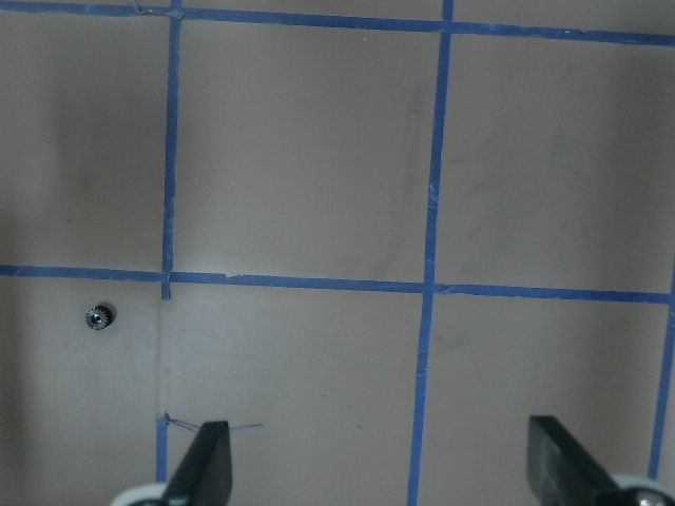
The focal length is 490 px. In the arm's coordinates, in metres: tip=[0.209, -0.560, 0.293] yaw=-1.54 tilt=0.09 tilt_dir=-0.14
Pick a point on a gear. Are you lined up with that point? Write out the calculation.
Gear: at (99, 316)
Going straight down, the gripper lands at: (349, 306)
Gap right in the image: about -0.232 m
Gap up in the image: about -0.002 m
Image right, in the arm's axes = (cos(yaw), sin(yaw)) = (cos(-1.54), sin(-1.54)) = (0.031, -1.000)
Image up, in the arm's axes = (-sin(yaw), cos(yaw)) = (1.000, 0.031)
Move = gap right * image right + gap up * image up = -0.232 * (0.031, -1.000) + (-0.002) * (1.000, 0.031) = (-0.009, 0.232) m
Target = tip + move = (0.209, -0.560) + (-0.009, 0.232) = (0.200, -0.328) m
Length of the move = sqrt((-0.009)^2 + 0.232^2) = 0.232 m
Lined up (within 0.02 m)? 0.232 >= 0.02, so no
